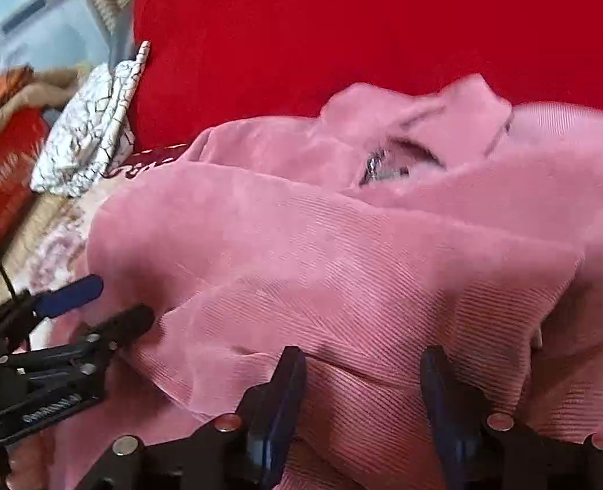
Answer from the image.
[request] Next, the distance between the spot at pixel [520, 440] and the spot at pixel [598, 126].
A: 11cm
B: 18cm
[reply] B
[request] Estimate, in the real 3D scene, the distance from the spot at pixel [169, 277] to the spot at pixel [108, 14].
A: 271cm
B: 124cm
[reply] B
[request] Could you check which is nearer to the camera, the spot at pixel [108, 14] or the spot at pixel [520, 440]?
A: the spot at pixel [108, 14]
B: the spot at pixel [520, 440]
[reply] B
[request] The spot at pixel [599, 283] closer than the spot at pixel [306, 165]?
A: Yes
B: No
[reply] A
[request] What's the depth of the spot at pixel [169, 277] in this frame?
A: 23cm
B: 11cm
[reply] A
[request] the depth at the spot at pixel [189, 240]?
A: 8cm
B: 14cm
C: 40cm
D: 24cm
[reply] D
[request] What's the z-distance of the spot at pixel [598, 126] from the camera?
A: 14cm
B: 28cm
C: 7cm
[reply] A
